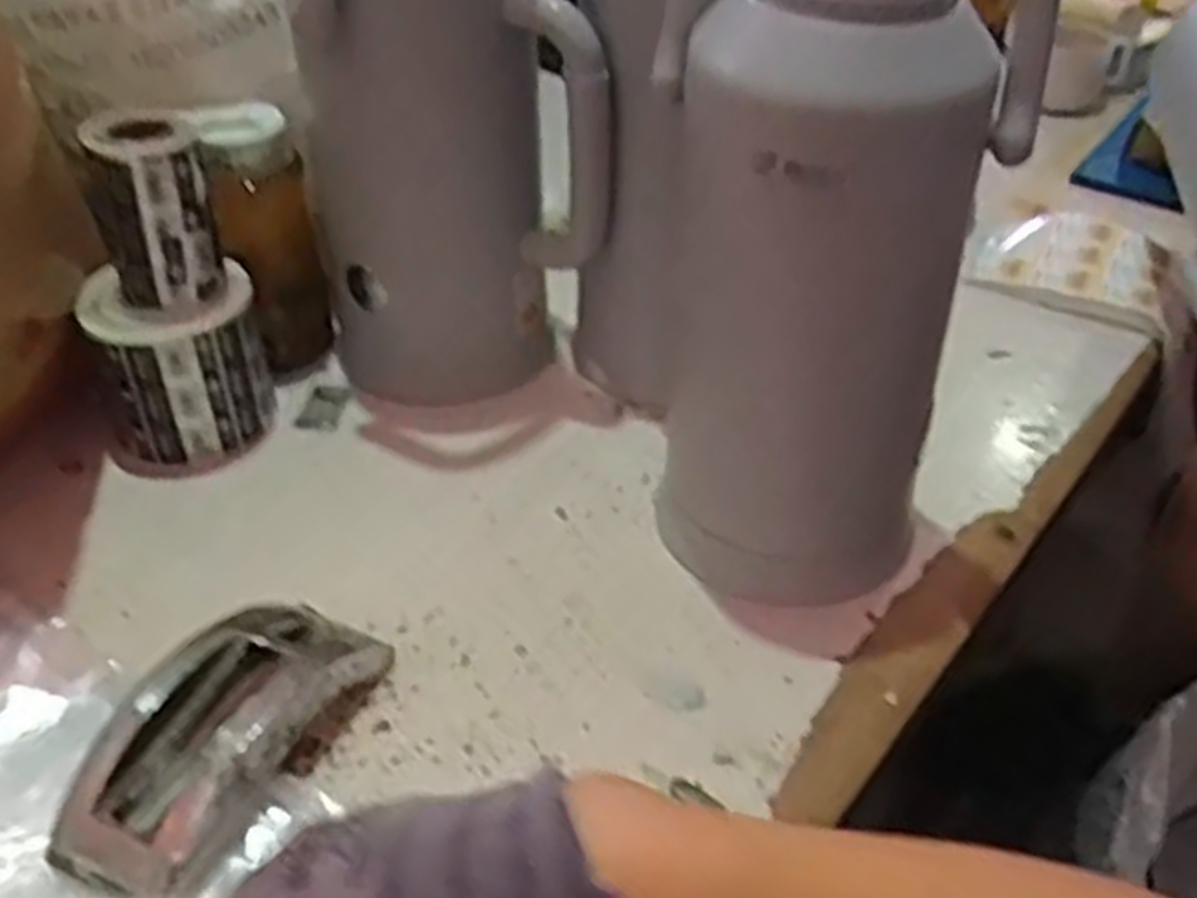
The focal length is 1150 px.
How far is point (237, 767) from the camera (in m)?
0.577
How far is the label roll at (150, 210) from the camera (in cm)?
74.8
